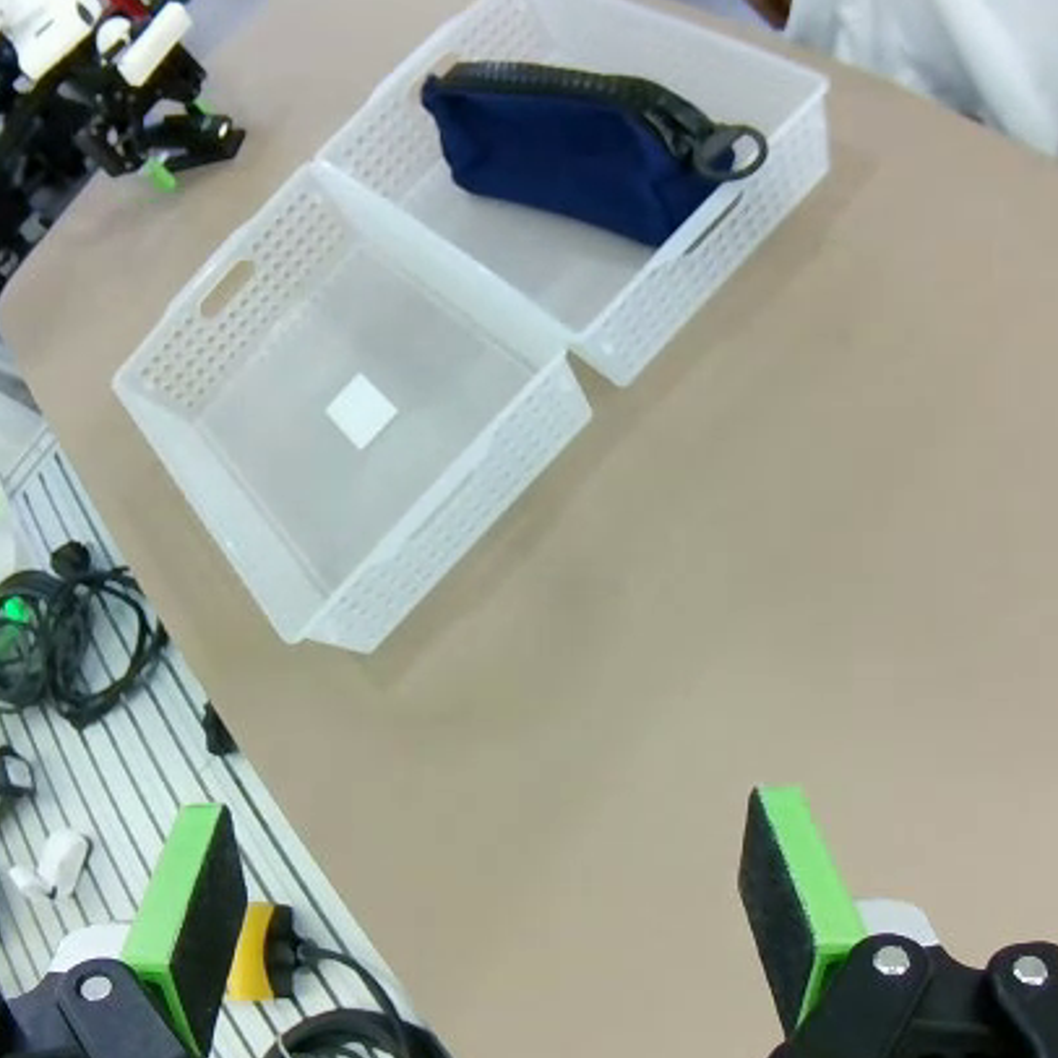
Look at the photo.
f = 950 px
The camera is 45.0cm above the table.
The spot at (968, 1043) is 33.7cm above the table.
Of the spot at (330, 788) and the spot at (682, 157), the spot at (330, 788) is lower.
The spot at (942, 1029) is 33.9cm above the table.
